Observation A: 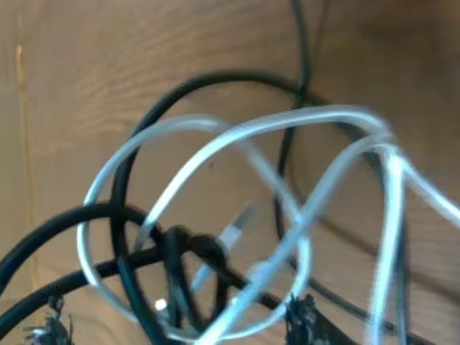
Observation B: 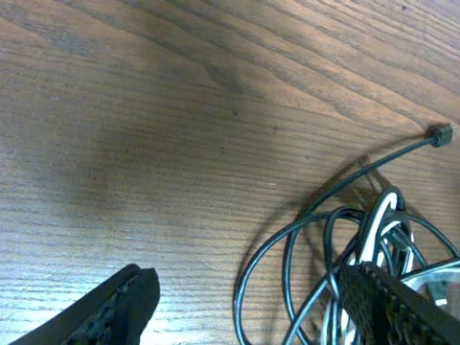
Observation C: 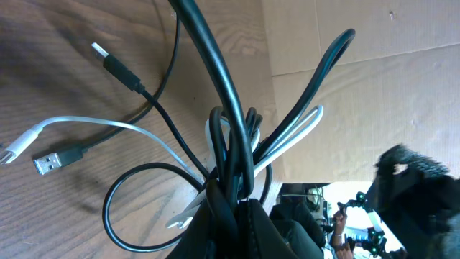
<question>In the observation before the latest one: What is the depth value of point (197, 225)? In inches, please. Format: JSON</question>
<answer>{"estimate_in": 7.1}</answer>
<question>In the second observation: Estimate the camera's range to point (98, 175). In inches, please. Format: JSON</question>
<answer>{"estimate_in": 6.4}</answer>
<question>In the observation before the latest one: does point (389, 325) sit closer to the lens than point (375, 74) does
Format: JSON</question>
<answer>{"estimate": true}</answer>
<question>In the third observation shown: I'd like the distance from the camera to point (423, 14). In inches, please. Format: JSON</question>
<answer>{"estimate_in": 24.7}</answer>
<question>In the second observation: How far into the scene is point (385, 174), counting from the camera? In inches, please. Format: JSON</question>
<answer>{"estimate_in": 9.0}</answer>
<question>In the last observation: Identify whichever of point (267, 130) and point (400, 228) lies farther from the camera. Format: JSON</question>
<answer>{"estimate": "point (267, 130)"}</answer>
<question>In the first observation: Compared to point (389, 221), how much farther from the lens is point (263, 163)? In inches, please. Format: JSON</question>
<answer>{"estimate_in": 2.7}</answer>
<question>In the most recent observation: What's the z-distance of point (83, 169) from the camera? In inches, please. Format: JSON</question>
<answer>{"estimate_in": 7.7}</answer>
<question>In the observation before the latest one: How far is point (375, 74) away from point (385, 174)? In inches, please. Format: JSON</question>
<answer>{"estimate_in": 3.0}</answer>
